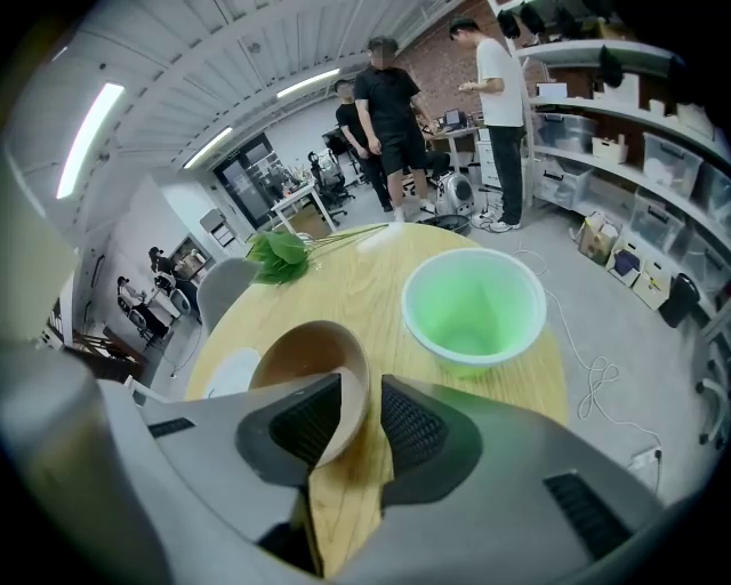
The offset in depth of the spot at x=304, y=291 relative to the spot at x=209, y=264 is -2.43 m.
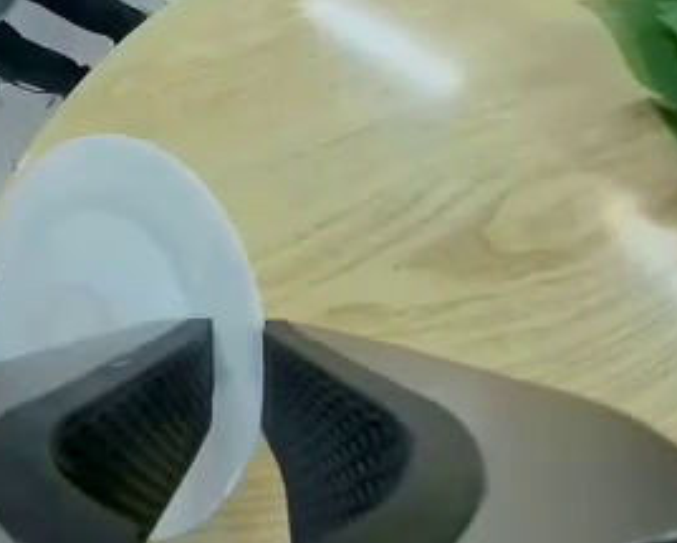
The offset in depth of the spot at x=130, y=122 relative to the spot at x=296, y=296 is 0.03 m.
